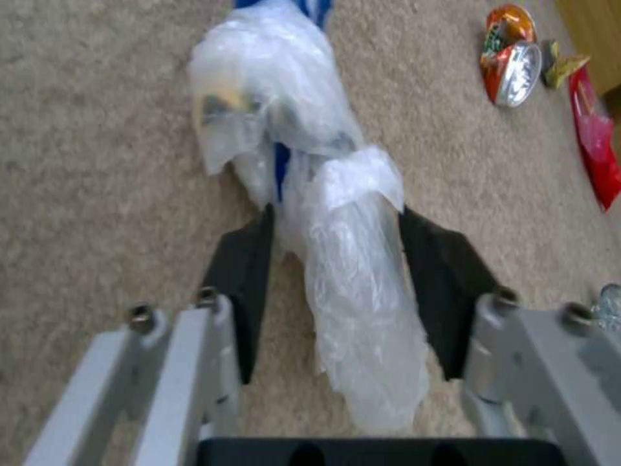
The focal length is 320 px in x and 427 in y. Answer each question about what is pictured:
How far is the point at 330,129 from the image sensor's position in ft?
0.419

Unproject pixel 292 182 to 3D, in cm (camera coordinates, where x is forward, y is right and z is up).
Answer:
(13.4, -0.8, 1.7)

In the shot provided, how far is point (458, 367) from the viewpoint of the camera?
92 mm

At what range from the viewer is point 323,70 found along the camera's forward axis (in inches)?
5.19

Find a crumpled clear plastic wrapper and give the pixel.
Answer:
[310,181]

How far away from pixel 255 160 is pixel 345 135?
0.038m

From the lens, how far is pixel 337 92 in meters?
0.133

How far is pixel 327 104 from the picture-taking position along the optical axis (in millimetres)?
129

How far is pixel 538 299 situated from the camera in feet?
0.937

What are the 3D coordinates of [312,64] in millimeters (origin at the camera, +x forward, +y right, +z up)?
(131, 1, 54)

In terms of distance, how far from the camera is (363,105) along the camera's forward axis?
7.74 inches

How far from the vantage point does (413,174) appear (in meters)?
0.211
